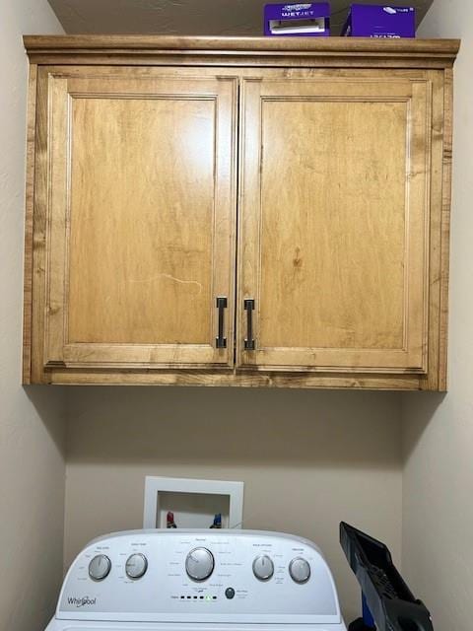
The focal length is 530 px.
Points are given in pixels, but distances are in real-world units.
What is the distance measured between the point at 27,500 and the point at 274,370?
0.69 meters

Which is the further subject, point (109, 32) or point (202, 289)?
point (109, 32)

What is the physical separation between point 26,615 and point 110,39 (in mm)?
1414

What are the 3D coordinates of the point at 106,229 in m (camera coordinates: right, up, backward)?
(-0.31, 0.21, -1.28)

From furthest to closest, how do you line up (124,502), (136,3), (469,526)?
1. (124,502)
2. (136,3)
3. (469,526)

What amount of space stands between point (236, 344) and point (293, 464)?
1.82 ft

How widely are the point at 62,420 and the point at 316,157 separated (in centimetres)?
106

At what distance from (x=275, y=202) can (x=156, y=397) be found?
28.9 inches

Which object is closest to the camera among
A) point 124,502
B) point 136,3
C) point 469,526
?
point 469,526

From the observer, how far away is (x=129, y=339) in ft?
4.22

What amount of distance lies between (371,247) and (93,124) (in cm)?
73

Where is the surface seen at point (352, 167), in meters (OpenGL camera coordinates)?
(0.28, 0.36, -1.28)

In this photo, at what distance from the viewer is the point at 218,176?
128cm

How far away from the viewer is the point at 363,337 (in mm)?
1276

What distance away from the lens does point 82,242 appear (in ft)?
4.20

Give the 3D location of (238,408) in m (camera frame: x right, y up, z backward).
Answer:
(0.01, -0.29, -1.65)

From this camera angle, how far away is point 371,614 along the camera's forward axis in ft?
3.74

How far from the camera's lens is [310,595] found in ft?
3.97

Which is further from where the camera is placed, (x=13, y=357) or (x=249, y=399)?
(x=249, y=399)

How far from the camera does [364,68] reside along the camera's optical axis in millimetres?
1284

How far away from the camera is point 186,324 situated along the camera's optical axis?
4.21ft

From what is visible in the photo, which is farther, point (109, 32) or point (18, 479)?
point (109, 32)

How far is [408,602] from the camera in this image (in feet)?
3.14
